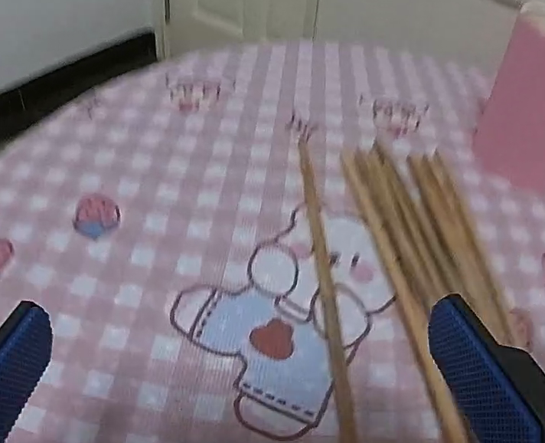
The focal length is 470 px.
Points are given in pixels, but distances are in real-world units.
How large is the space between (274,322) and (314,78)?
229mm

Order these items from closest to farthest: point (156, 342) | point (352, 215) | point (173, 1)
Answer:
1. point (156, 342)
2. point (352, 215)
3. point (173, 1)

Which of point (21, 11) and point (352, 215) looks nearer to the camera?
point (352, 215)

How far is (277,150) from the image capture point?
0.305 metres

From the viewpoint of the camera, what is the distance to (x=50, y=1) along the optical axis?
1321mm

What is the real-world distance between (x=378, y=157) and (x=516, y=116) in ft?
0.323

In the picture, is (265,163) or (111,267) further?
(265,163)

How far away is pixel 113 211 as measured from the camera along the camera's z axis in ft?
0.835

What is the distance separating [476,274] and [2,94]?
62.37 inches

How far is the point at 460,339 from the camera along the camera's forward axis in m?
0.101

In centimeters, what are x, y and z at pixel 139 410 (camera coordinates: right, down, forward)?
(-5.3, 7.9, 18.0)

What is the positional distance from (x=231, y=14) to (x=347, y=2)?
0.934m

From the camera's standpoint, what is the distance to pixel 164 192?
269 mm

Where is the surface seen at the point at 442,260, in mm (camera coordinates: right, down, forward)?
(92, 22, 246)

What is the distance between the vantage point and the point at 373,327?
21.9 centimetres

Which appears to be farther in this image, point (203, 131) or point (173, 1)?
point (173, 1)

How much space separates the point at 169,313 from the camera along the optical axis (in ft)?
0.705

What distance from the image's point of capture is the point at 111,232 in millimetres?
244

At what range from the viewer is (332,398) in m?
0.193

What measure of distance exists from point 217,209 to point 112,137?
0.320 feet

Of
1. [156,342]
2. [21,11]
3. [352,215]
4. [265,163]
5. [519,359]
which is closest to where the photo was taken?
[519,359]

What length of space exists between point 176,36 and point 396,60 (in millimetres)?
1447

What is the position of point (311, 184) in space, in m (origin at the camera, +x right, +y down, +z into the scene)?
(0.024, -0.022, 0.285)
